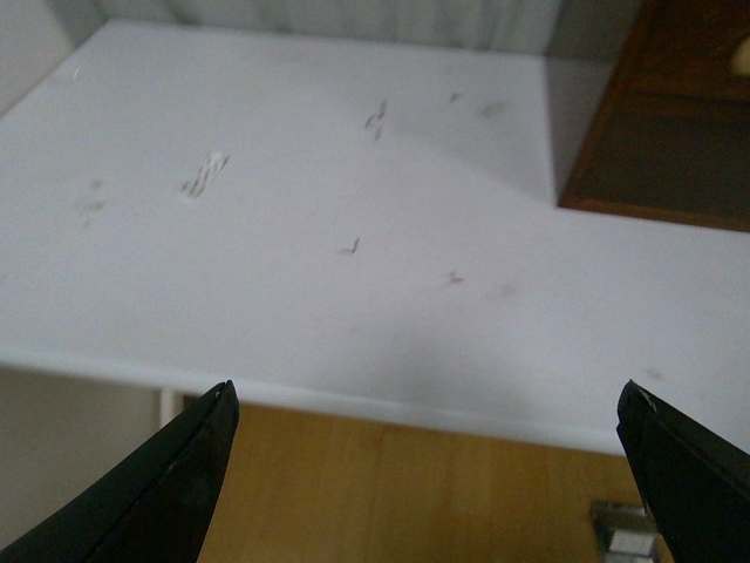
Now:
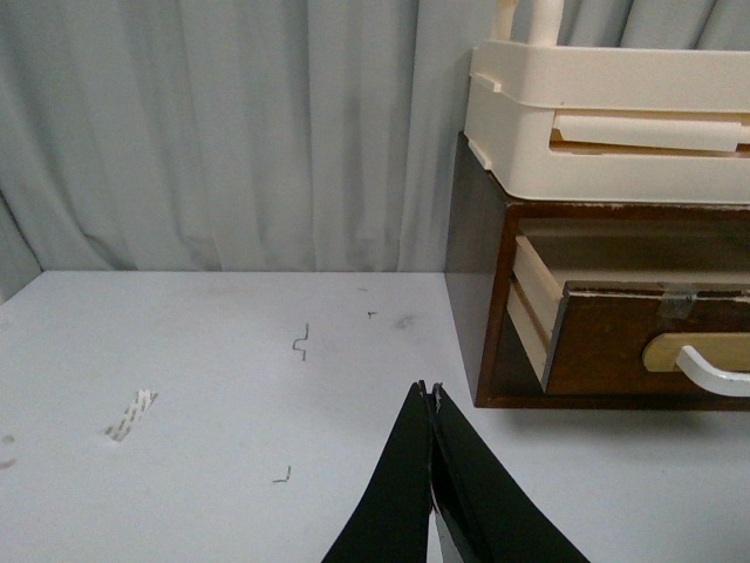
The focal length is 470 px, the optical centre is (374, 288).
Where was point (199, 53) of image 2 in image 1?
out of view
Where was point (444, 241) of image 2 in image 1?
[556, 13]
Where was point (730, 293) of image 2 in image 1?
out of view
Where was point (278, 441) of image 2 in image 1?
[347, 215]
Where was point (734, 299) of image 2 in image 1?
out of view
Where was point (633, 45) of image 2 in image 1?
out of view
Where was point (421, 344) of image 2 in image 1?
[507, 135]
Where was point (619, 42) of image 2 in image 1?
out of view
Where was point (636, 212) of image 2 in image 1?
out of view
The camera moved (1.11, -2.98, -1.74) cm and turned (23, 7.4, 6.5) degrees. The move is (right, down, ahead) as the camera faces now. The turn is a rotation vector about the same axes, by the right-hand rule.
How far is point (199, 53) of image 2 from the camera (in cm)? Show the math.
Match in image 1: out of view, so can't triangulate
Depth ≈ 51.3 cm
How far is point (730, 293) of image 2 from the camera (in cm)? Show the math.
Match in image 1: out of view, so can't triangulate
Depth ≈ 26.6 cm
